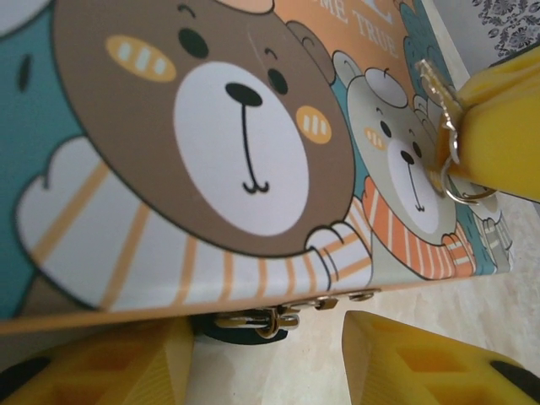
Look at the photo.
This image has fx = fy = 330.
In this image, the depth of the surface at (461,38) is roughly 56.2 cm.
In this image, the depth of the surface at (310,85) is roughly 6.4 cm.
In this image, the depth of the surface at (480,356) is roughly 6.6 cm.
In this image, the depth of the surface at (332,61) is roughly 7.3 cm.
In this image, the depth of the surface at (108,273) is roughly 3.3 cm.
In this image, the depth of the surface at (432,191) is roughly 8.1 cm.
